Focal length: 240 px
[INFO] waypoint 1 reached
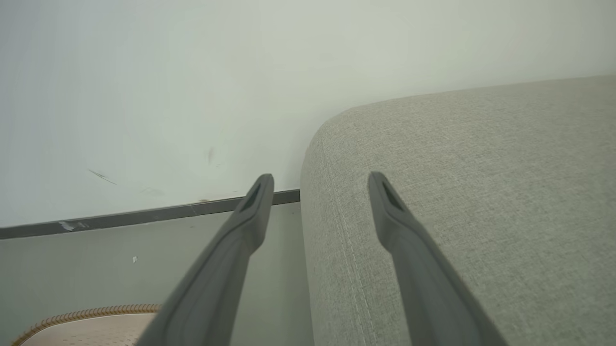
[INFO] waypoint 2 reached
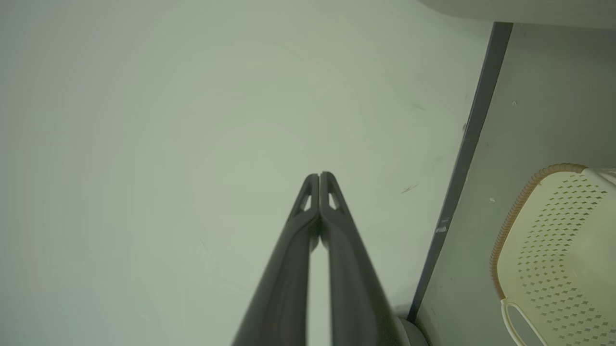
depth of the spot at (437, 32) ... 0.461 meters
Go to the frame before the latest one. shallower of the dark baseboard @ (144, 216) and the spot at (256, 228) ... the spot at (256, 228)
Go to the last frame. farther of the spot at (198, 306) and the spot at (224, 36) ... the spot at (198, 306)
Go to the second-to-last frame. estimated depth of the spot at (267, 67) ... 0.390 meters
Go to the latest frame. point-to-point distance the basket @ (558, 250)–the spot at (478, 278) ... 0.332 meters
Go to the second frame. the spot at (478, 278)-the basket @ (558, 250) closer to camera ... the basket @ (558, 250)
